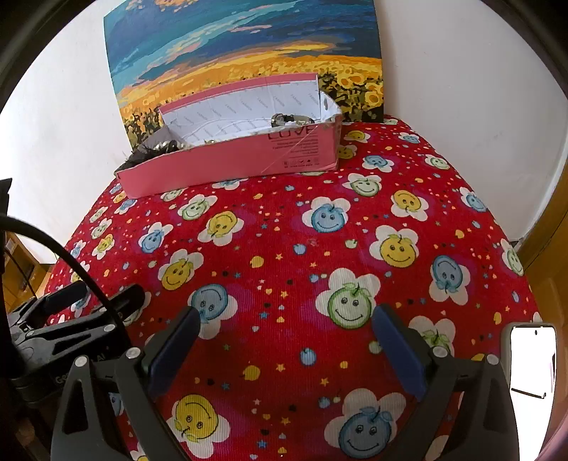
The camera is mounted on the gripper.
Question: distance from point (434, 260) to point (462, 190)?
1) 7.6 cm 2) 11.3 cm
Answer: 2) 11.3 cm

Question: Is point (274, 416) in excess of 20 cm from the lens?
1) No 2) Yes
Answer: 1) No

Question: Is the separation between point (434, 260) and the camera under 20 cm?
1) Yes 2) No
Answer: 1) Yes

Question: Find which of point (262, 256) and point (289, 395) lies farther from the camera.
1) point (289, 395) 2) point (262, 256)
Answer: 2) point (262, 256)

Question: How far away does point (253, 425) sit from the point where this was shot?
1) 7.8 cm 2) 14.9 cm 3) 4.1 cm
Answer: 1) 7.8 cm

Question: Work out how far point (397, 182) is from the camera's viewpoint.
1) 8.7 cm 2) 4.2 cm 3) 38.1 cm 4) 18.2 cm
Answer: 4) 18.2 cm

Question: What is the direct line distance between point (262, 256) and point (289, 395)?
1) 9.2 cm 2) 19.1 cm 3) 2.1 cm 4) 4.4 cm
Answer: 1) 9.2 cm

